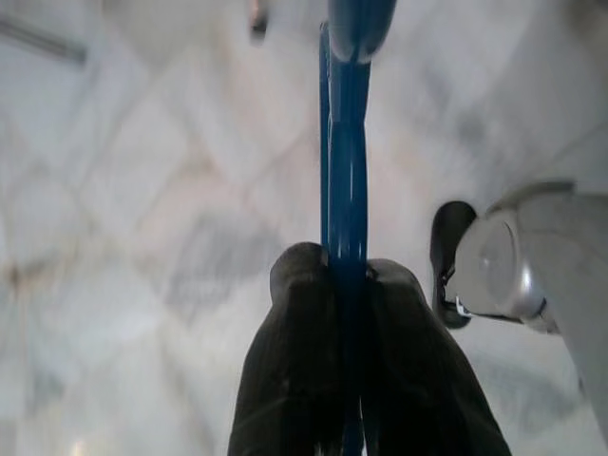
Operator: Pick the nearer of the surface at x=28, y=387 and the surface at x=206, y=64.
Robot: the surface at x=206, y=64
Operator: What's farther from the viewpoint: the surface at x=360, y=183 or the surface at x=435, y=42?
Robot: the surface at x=435, y=42
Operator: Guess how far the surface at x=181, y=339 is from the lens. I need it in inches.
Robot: 28.1 inches
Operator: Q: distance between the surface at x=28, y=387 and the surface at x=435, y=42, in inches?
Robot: 41.4 inches
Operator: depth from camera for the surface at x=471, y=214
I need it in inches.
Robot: 23.2 inches
